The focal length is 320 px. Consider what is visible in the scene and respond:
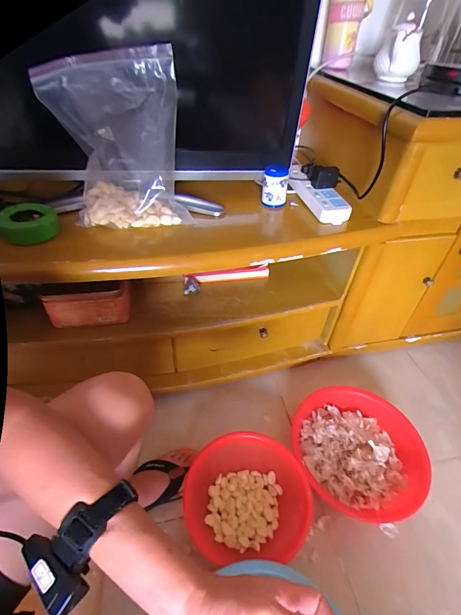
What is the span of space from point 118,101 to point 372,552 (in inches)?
41.25

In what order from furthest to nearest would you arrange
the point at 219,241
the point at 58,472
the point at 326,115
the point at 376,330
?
1. the point at 376,330
2. the point at 326,115
3. the point at 219,241
4. the point at 58,472

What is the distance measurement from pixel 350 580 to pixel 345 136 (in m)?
1.087

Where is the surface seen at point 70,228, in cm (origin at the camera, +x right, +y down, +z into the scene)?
(-33.0, -16.2, 66.4)

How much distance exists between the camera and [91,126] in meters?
0.606

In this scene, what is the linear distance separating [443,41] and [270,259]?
1.832 feet

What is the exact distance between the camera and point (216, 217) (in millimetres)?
736

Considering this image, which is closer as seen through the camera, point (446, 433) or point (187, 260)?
point (187, 260)

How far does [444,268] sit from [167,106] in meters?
0.766

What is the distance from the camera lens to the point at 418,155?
596 millimetres

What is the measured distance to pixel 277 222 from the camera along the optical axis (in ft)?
2.533

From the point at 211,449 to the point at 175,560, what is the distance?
19.86 inches

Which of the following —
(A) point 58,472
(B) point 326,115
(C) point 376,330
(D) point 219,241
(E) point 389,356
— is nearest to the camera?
(A) point 58,472

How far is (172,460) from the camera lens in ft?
2.589

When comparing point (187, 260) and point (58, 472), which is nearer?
point (58, 472)

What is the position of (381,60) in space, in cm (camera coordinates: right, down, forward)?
(34.2, -55.8, 72.9)

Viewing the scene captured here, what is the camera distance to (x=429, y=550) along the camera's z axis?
709mm

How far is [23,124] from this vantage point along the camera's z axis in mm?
641

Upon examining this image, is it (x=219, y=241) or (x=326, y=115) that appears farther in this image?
(x=326, y=115)

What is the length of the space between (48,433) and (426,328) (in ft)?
3.442

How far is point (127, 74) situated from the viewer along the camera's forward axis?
0.579 m

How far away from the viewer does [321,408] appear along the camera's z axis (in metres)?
0.892

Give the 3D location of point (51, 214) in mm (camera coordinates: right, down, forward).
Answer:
(-346, -179, 621)
